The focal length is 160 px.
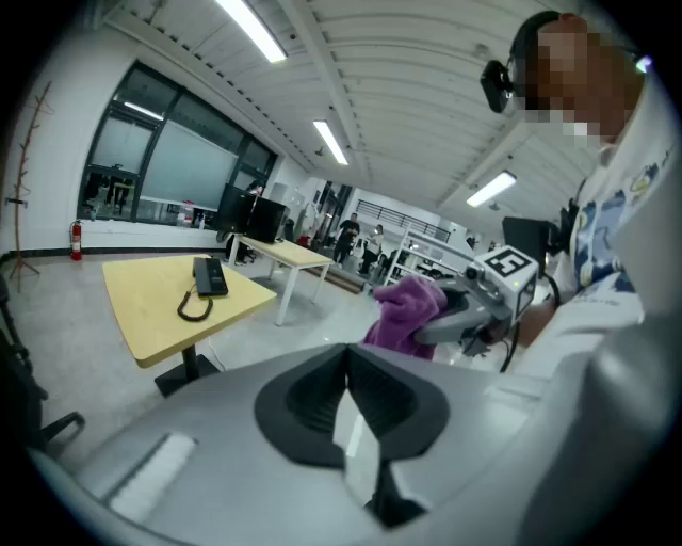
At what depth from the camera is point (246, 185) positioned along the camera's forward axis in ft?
9.87

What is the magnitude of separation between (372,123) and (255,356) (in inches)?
118.62

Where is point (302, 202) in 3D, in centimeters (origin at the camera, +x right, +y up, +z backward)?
(-105.4, 176.8, -403.3)

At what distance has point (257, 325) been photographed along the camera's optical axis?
55.77 inches

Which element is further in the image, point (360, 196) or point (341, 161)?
point (360, 196)

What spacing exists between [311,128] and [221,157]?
1.76 m

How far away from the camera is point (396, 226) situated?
4816 millimetres

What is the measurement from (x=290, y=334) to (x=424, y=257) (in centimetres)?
298.4

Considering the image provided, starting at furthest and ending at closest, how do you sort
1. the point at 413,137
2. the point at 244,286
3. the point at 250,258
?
the point at 250,258, the point at 413,137, the point at 244,286

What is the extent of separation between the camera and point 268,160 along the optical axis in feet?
10.84

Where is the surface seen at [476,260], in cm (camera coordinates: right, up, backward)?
(19.6, 1.1, -19.3)

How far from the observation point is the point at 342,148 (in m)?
2.35

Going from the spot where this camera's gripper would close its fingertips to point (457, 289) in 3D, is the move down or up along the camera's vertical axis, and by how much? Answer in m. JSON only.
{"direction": "up", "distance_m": 0.024}

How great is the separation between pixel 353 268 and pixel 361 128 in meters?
3.18

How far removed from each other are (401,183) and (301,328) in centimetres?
351.8

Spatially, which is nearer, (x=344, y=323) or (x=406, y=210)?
(x=344, y=323)

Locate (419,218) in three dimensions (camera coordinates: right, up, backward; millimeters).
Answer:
(2468, 1610, -4718)

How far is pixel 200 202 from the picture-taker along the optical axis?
88.42 inches

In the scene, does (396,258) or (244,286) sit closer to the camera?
(244,286)

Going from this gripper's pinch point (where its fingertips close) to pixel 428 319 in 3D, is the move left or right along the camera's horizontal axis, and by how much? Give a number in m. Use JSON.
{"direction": "right", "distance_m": 0.093}

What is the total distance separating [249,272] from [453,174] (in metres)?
3.76

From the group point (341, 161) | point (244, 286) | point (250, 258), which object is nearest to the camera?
point (244, 286)

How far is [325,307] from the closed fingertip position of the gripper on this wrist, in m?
2.32

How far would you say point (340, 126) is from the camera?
2.03 metres

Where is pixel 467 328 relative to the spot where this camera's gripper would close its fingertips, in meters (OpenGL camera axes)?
(0.137, -0.016, -0.042)

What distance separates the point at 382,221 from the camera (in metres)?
4.92

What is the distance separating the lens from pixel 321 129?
70.87 inches
